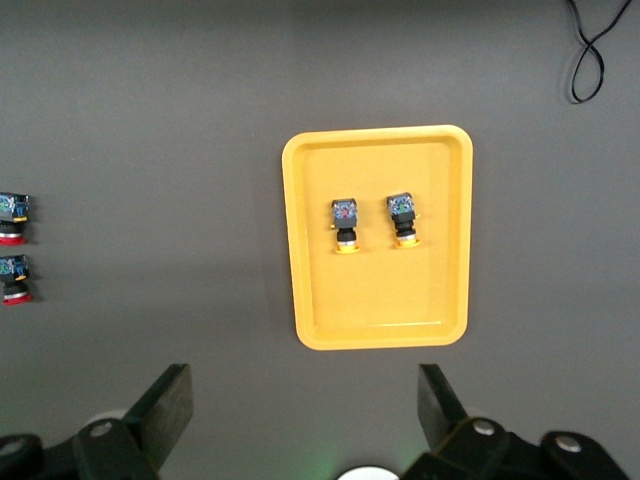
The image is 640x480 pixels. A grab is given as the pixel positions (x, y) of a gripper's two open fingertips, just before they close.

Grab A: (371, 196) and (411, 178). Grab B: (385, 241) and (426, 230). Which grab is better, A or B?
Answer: B

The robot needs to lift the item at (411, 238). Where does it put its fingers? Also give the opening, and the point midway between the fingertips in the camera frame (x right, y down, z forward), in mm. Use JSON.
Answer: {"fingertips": [[385, 223], [423, 212]], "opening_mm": 59, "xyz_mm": [122, -35, 581]}

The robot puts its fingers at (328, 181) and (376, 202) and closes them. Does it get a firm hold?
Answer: No

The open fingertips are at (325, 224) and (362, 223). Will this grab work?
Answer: Yes

